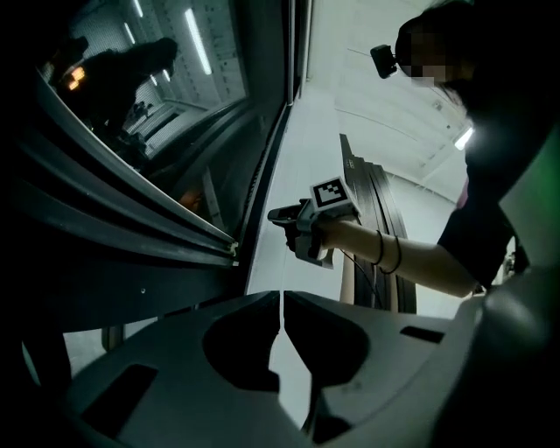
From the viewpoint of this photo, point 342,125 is 130cm away.
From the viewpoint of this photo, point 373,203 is 59cm away.
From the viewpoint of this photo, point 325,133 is 51cm away.
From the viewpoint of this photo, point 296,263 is 34cm away.
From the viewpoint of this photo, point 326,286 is 32cm away.
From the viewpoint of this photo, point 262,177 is 38cm away.
